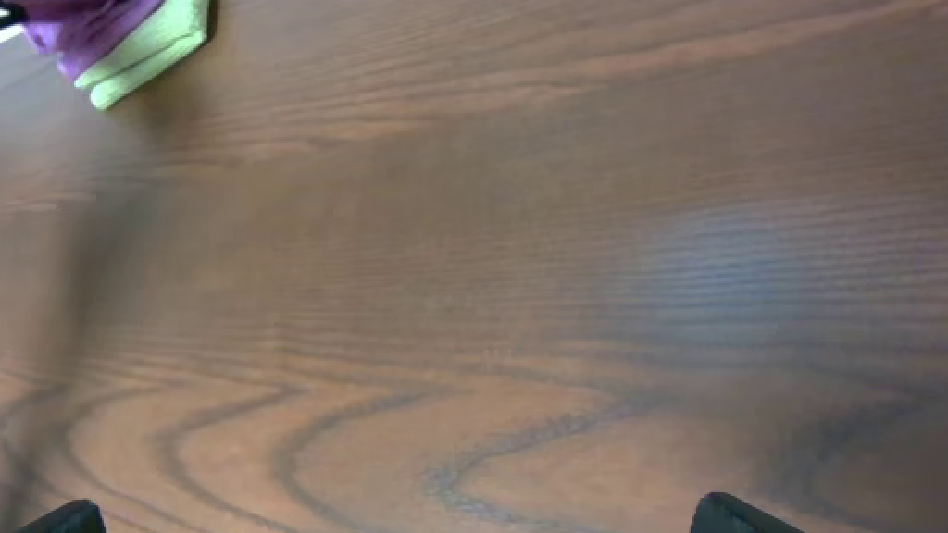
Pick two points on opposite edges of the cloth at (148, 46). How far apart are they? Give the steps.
Real size: about 5.2 cm
Opposite edges: (133, 29), (168, 68)
Size in pixels = sqrt((168 - 133)^2 + (68 - 29)^2) = 52 px
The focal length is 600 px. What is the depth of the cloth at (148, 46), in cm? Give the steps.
Distance = focal length * real size / size in pixels = 600 * 5.2 / 52 = 60.0 cm
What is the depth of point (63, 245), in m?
0.547
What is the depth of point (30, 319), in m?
0.522
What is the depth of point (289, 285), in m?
0.386
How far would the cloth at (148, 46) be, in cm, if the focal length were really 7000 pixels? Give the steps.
Distance = focal length * real size / size in pixels = 7000 * 5.2 / 52 = 700.0 cm
